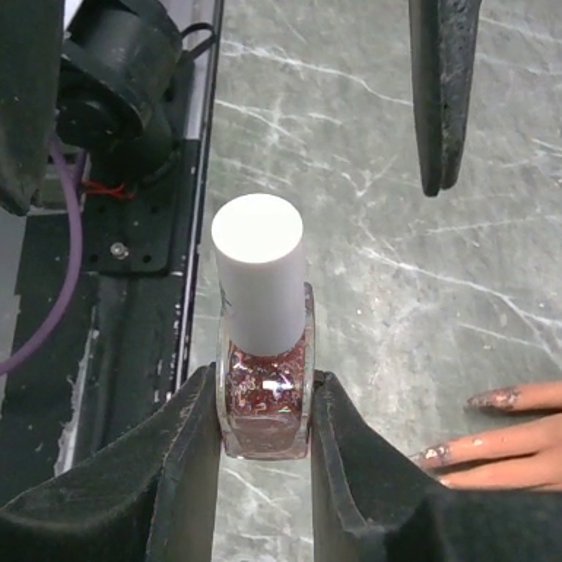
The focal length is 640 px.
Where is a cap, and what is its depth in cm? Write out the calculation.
Pixel: (256, 224)
Opposite edges: (219, 277), (304, 273)
Apparent size = √((304 − 219)² + (277 − 273)²) = 85 px
Actual size ≈ 1.5 cm
Depth = focal length × actual size ÷ apparent size = 640 × 1.5 ÷ 85 = 11.3 cm
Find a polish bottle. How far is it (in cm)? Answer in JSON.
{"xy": [264, 365], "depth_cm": 12.9}
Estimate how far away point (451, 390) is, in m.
0.422
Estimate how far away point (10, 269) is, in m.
0.470
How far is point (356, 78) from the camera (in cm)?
51.6
